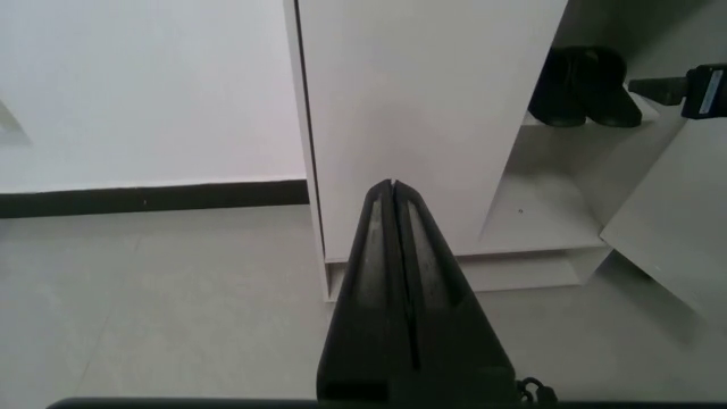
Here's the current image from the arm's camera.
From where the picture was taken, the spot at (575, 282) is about 64.2 cm away.
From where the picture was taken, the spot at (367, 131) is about 35.3 cm away.
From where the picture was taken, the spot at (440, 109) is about 34.4 cm away.
